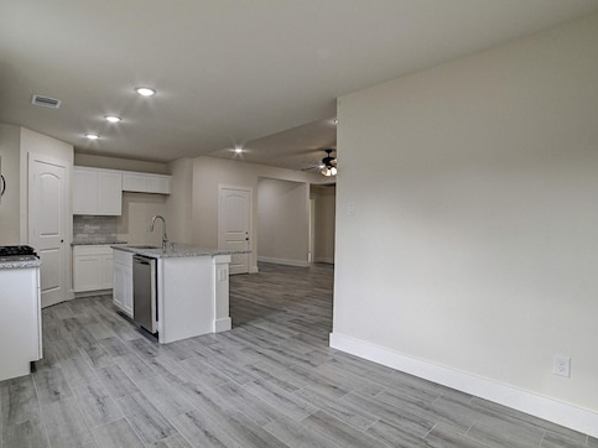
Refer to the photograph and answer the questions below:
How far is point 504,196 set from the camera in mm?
2490

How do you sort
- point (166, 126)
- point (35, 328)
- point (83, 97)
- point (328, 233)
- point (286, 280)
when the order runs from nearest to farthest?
point (35, 328) < point (83, 97) < point (166, 126) < point (286, 280) < point (328, 233)

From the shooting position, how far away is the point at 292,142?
580 cm

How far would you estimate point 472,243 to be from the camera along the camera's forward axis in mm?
2627

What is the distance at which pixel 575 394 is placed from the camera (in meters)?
2.22

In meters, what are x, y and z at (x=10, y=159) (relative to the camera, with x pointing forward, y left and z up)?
(4.19, 3.83, 0.86)

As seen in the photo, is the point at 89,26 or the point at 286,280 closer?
the point at 89,26

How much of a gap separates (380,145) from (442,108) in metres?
0.58

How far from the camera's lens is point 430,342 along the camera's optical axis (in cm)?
282

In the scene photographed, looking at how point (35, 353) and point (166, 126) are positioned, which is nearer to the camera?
point (35, 353)

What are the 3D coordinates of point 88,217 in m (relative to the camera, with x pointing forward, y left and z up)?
(5.89, 3.86, 0.12)

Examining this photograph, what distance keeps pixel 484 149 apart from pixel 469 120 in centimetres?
25

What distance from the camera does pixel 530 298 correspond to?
2.38 meters

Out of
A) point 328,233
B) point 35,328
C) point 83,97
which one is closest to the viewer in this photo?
point 35,328

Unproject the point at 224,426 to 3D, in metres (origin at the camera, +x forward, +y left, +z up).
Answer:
(2.07, 0.47, -1.26)

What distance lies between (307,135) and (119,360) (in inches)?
156

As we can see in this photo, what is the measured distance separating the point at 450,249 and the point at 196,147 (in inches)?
173

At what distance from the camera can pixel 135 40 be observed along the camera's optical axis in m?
2.27

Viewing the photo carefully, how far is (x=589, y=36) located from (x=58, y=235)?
6216mm

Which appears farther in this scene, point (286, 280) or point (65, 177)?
point (286, 280)

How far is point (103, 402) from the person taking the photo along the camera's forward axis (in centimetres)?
227

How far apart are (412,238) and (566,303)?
1.06 metres

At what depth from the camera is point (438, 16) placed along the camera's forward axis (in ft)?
6.89
